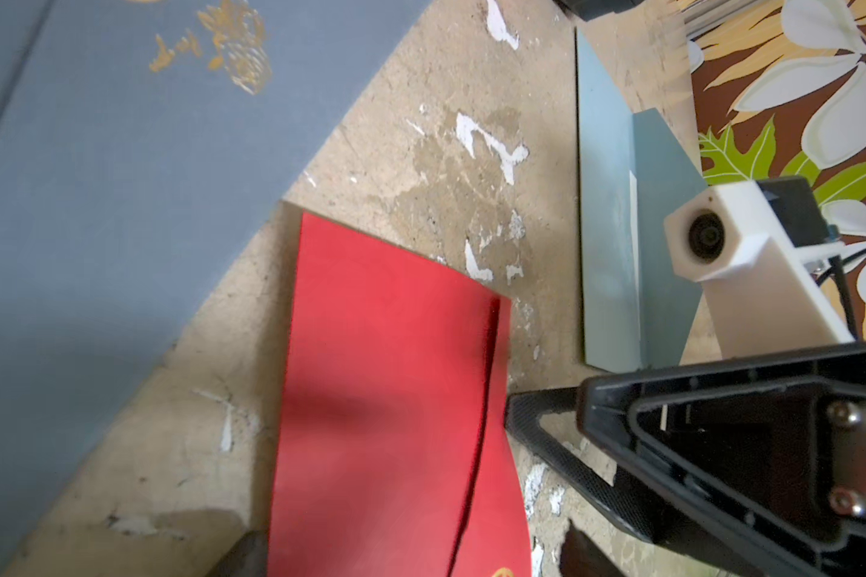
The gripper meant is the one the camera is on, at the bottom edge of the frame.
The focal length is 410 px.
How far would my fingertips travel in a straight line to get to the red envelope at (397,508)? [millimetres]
29 mm

